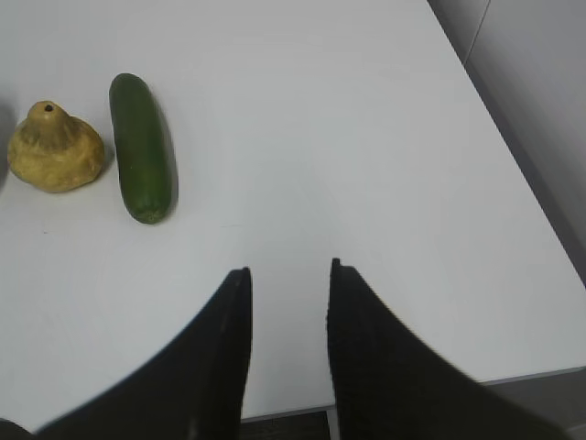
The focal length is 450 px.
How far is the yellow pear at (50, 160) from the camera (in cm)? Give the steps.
True size ≈ 6.7 cm
Opposite edges: (35, 186), (77, 118)
Size in the image = sqrt((77 - 35)^2 + (186 - 118)^2) = 80 px
Distance from the camera = focal length * true size / size in the image = 450 * 6.7 / 80 = 37.7 cm
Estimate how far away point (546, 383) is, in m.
0.333
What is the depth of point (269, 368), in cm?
31.7
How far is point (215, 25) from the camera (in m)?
0.546
